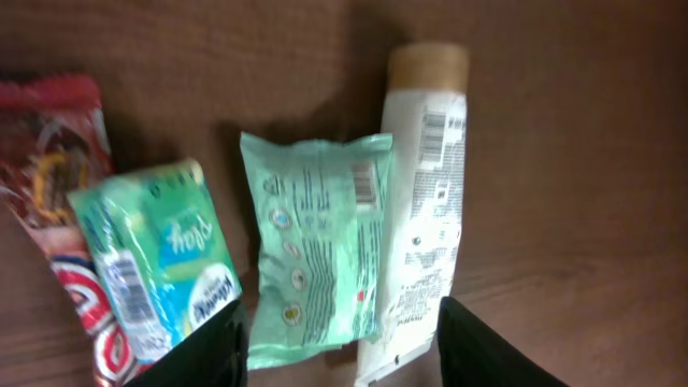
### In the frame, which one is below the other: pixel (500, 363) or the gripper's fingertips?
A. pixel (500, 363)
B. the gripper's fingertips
A

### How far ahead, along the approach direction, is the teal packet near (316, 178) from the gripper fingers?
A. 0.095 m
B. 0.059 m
A

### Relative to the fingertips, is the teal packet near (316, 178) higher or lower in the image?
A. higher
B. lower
A

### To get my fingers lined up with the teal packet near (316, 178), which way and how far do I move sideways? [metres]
0.014 m left

